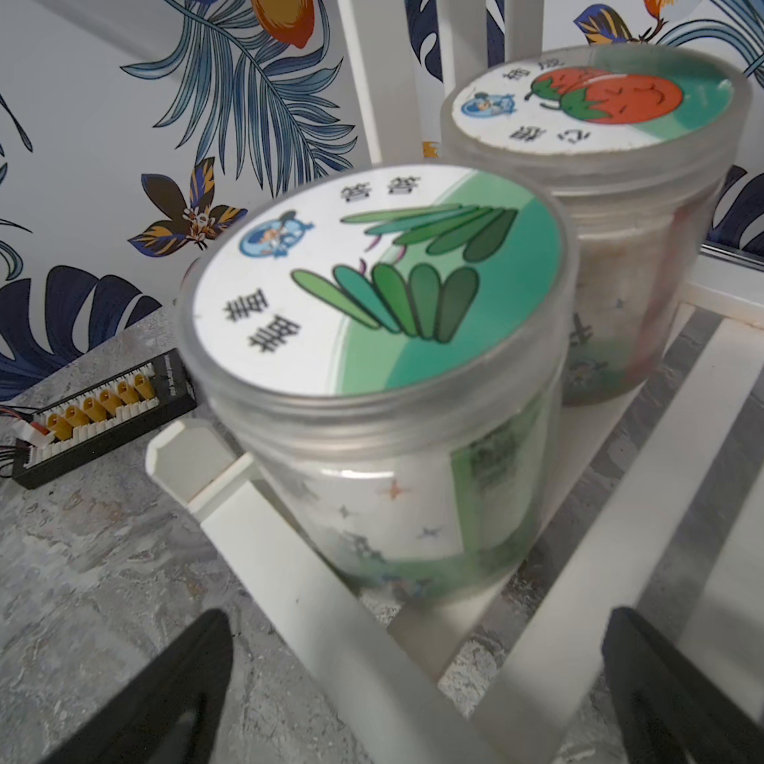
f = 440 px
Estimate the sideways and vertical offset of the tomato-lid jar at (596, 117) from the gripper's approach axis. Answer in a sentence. To line the gripper up with the tomato-lid jar at (596, 117) in its own frame, it should move 4.5 cm right and 9.5 cm up.
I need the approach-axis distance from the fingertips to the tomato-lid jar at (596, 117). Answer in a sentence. The forward distance from the fingertips along the approach axis to the tomato-lid jar at (596, 117) is 7.2 cm.
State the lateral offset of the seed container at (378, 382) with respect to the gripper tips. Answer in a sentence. The side offset from the fingertips to the seed container at (378, 382) works out to 0.8 cm left.
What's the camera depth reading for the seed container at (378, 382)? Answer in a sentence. The depth of the seed container at (378, 382) is 7.0 cm.
